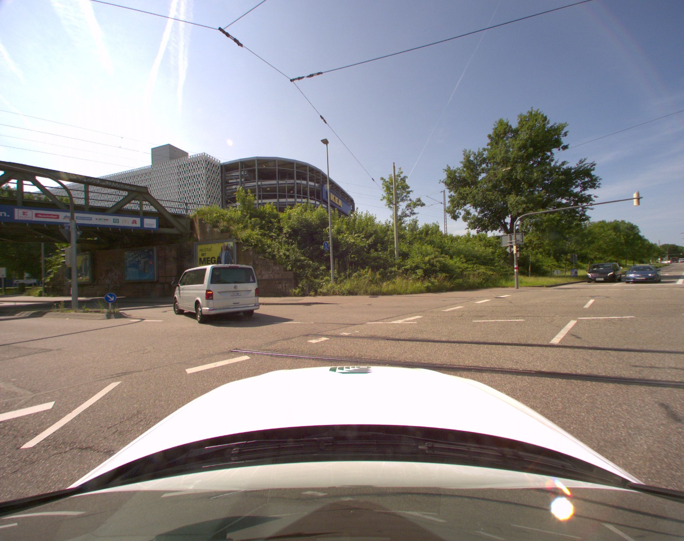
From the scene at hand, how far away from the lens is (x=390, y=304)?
12.4m

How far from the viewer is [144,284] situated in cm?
2172

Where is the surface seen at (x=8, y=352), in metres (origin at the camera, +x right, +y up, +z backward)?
(-7.87, -1.91, -5.95)

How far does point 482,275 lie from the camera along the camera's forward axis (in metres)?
22.1

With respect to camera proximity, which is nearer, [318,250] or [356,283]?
[356,283]

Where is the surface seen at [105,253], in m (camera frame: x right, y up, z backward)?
(-22.13, 1.43, -23.43)

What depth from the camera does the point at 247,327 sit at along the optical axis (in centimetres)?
767

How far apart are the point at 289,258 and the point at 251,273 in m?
10.0

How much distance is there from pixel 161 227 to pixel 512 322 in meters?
25.1

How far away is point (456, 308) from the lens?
397 inches

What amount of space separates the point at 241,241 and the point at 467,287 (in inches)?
649

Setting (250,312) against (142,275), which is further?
(142,275)

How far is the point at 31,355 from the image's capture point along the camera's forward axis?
5.67 m

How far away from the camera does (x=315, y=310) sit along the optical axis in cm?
1090

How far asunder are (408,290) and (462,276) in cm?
519

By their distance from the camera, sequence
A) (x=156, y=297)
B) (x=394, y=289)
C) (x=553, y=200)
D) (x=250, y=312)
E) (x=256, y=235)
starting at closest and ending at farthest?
(x=250, y=312), (x=394, y=289), (x=256, y=235), (x=156, y=297), (x=553, y=200)

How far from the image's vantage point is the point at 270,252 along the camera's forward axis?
18.2m

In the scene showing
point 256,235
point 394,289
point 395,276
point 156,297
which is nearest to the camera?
point 394,289

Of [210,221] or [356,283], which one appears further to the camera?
[210,221]

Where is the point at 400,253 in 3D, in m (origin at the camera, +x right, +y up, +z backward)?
(4.31, 1.22, -20.44)

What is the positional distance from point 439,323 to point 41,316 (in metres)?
17.2

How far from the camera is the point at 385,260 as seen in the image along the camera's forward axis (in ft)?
63.3

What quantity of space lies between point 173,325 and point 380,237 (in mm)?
17490
